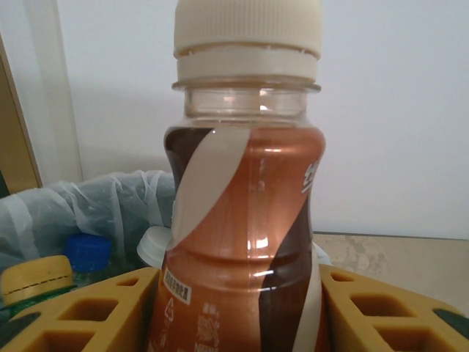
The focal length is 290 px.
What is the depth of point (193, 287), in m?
0.06
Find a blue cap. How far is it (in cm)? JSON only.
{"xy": [86, 251], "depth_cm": 19.5}
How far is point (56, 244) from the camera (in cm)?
19.3
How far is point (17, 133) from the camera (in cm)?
38.3
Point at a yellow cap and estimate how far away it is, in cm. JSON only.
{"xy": [26, 280], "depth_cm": 13.4}
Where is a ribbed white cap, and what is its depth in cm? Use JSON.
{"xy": [225, 38], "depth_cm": 5.9}
